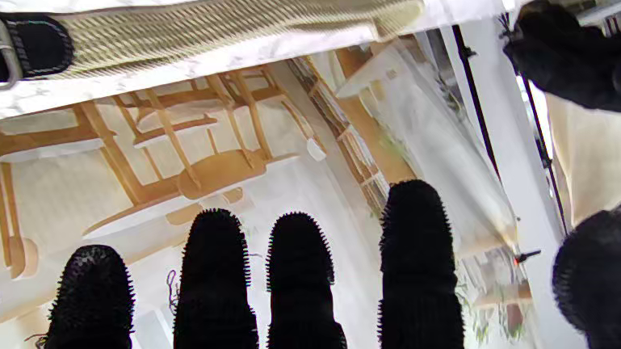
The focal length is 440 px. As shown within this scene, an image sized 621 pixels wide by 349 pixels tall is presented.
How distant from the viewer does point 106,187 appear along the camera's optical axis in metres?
0.60

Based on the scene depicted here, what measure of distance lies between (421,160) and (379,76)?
25.9cm

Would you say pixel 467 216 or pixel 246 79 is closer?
pixel 246 79

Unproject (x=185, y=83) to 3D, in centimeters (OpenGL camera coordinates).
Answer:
(-20.2, 14.5, -72.4)

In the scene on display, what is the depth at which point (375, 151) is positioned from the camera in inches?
41.64

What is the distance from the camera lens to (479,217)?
131.9cm

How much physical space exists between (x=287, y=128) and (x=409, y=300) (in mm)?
775

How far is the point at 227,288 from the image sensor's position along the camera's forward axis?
107 millimetres

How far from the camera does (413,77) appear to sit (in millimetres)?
1339

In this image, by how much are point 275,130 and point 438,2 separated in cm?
36.5

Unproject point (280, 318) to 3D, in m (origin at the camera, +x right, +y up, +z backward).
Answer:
(-0.007, -0.035, -0.105)

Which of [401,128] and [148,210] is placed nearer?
[148,210]

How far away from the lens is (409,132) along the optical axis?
1255mm

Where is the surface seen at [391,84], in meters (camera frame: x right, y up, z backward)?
(0.227, 0.250, -1.260)

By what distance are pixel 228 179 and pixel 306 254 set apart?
62.6cm

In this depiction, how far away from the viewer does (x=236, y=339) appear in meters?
0.10

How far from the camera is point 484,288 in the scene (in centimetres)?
121.8

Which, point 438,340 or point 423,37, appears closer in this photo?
point 438,340

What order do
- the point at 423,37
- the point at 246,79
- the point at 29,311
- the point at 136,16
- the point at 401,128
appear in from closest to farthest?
the point at 136,16 < the point at 29,311 < the point at 246,79 < the point at 401,128 < the point at 423,37

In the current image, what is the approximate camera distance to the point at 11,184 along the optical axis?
0.53 meters

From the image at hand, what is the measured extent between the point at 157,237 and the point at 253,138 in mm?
260

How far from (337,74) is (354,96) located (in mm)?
66

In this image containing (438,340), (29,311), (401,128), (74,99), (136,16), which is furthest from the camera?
(401,128)
